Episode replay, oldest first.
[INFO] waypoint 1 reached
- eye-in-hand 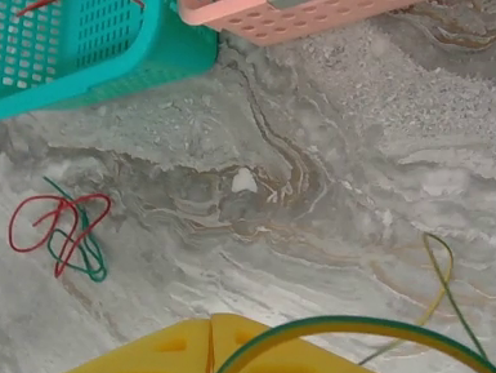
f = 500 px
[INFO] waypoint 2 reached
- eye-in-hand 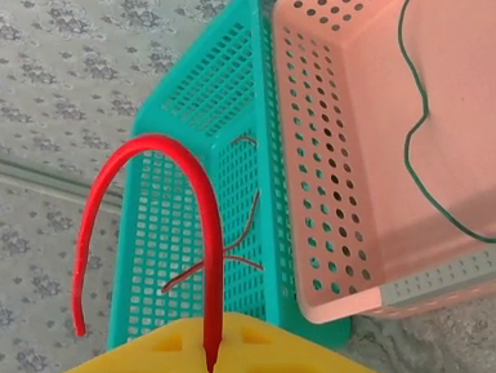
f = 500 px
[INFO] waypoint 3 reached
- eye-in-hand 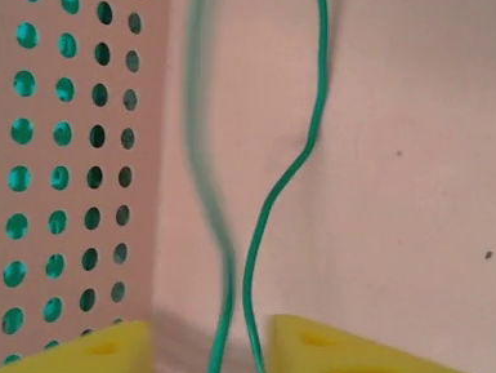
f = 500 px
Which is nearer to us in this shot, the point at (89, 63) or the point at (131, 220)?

The point at (89, 63) is closer.

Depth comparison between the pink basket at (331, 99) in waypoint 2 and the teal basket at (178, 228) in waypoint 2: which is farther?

Looks like the teal basket.

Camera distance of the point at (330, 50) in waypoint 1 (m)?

About 0.334 m from the camera.

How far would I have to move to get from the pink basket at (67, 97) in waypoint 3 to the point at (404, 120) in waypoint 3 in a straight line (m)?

I'd say 0.112 m.

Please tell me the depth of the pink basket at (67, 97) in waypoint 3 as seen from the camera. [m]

The camera is 0.165 m from the pink basket at (67, 97) in waypoint 3.

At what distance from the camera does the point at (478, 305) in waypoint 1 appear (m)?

Depth: 0.270 m.

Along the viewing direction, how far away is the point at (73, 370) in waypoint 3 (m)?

It's about 0.072 m away.

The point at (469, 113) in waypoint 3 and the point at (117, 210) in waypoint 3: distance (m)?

Somewhere around 0.128 m.

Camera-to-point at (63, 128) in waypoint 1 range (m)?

The depth is 0.490 m.

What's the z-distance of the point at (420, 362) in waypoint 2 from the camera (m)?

Close to 0.347 m.

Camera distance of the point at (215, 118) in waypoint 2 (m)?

The point at (215, 118) in waypoint 2 sits about 0.618 m away.

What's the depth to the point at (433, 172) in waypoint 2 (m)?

0.372 m, roughly.

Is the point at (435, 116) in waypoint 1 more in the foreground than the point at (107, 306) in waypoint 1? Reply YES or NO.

YES

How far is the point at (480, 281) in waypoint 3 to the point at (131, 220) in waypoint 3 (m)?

Approximately 0.123 m.

